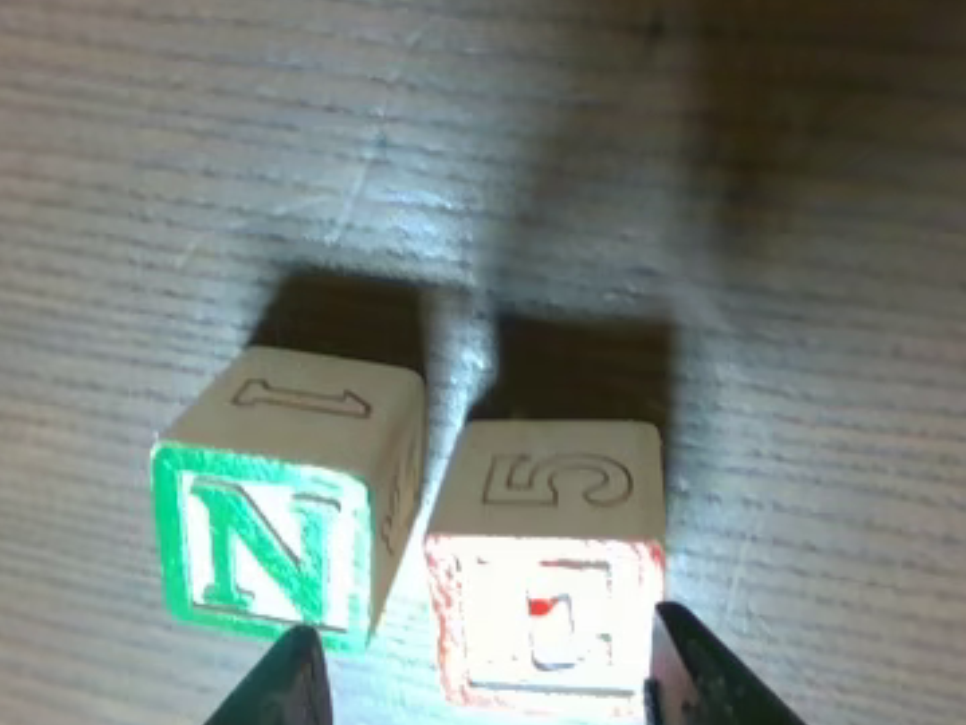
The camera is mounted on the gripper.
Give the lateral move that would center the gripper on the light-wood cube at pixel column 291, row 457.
Left by 2.2 centimetres
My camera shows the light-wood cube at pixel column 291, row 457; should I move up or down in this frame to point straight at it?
Up
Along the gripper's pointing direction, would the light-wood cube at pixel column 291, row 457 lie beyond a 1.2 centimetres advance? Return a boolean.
True
